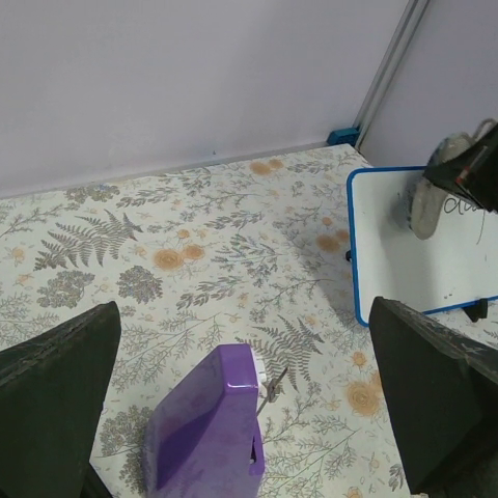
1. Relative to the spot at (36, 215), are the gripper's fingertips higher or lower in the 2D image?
lower
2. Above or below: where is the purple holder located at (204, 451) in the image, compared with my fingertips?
below
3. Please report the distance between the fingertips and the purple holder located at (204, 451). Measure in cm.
23.8 centimetres
